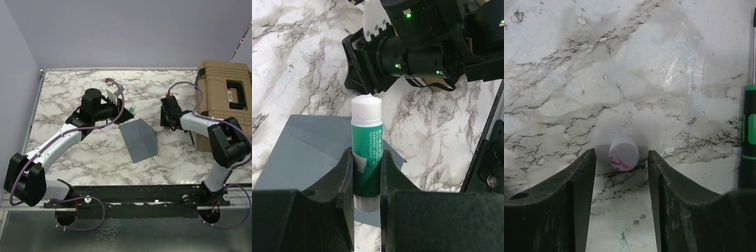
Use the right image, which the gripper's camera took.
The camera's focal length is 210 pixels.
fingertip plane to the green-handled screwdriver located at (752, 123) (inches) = 0.5
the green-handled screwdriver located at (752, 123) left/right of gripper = right
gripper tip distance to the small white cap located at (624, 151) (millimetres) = 13
